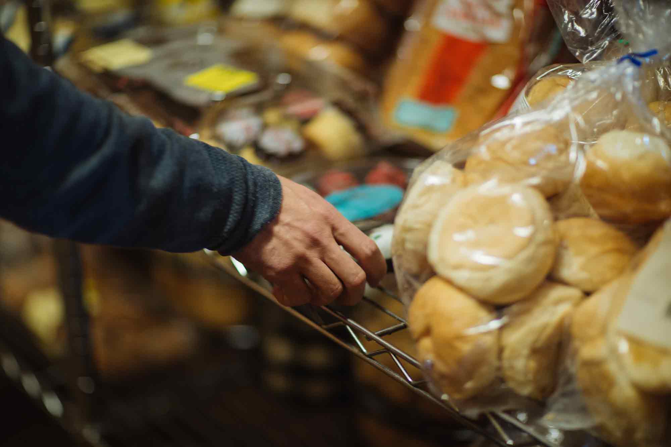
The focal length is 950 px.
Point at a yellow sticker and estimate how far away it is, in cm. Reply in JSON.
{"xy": [221, 78], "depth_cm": 125.2}
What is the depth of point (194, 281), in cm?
151.5
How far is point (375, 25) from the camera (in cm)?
129.9
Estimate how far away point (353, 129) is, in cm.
126.3
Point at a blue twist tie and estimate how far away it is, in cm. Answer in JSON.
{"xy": [636, 56], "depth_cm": 75.8}
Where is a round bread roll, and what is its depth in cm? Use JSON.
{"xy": [494, 241], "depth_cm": 72.6}
